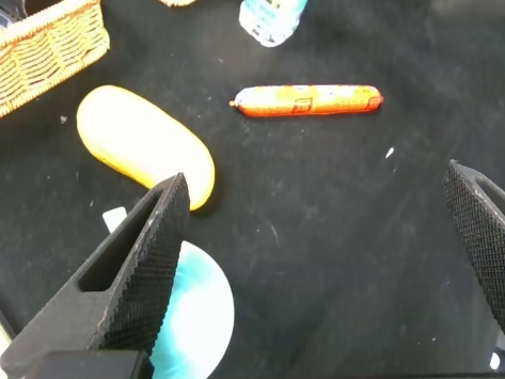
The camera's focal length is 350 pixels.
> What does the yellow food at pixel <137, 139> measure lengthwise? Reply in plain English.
End to end, the yellow food at pixel <137, 139> spans about 11.2 centimetres.
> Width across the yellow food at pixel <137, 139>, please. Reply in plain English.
The span of the yellow food at pixel <137, 139> from edge to edge is 5.6 centimetres.
